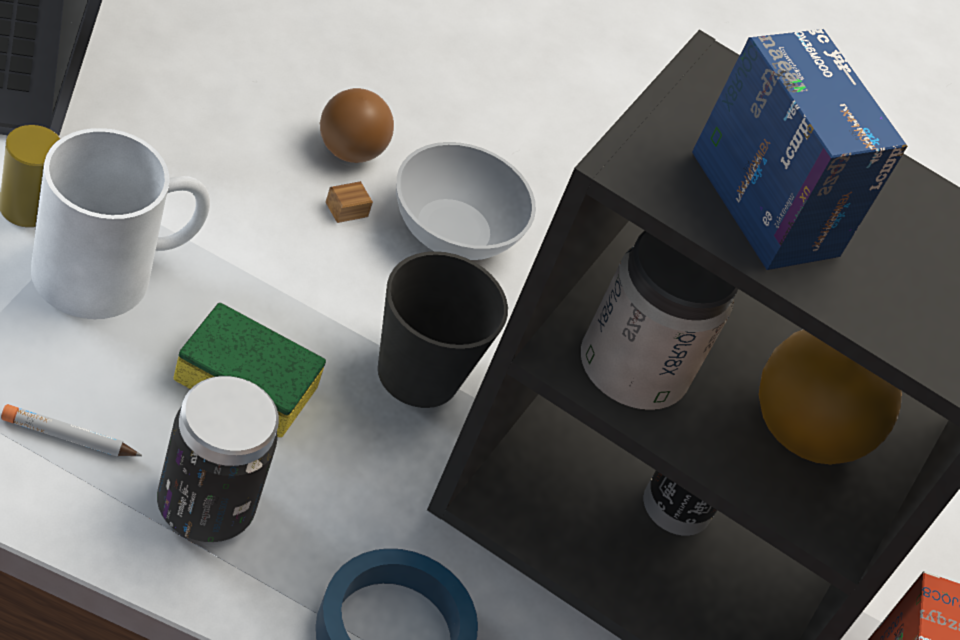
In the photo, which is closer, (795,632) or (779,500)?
(779,500)

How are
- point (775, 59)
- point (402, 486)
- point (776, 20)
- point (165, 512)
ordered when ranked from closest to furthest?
point (775, 59) → point (165, 512) → point (402, 486) → point (776, 20)

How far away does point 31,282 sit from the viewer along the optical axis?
1.301 m

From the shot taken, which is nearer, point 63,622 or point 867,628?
point 867,628

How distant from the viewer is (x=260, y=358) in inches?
50.01

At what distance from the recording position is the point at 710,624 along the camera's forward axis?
1.254m

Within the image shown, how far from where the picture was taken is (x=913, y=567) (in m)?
1.347

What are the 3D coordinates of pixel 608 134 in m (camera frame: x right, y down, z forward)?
(0.071, -0.103, 1.046)

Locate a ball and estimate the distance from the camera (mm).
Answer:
[356,125], 1416 mm

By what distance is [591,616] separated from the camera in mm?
1243

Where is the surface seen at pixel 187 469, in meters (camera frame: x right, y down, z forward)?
(-0.178, 0.091, 1.150)

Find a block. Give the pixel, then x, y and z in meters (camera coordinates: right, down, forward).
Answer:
[349, 202], at (-0.097, -0.087, 1.403)

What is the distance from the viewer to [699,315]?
107.4cm

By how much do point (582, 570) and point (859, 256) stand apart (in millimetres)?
327

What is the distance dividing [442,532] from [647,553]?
5.52 inches

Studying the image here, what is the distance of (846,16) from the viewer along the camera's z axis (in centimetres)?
174.9

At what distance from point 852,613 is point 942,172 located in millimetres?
633

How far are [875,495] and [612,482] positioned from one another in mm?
219

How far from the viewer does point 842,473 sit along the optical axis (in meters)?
1.151
